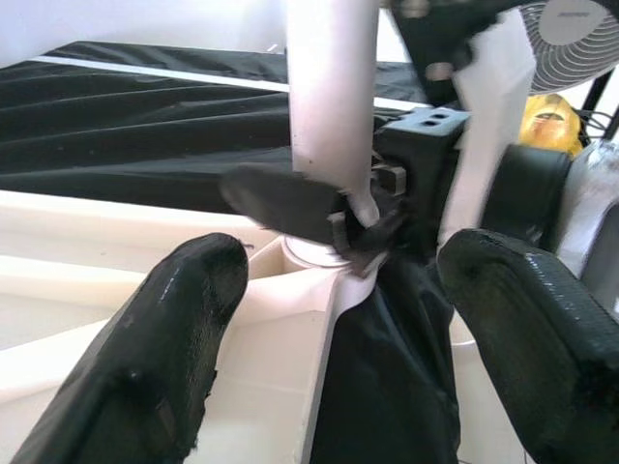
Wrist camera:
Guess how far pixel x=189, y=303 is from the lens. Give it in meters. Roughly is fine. 0.07 meters
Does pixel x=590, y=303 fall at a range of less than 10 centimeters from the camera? Yes
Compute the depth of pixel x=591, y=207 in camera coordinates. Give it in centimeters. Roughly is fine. 11 centimeters
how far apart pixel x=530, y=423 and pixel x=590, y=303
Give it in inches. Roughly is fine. 1 inch
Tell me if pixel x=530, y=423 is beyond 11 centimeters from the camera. No
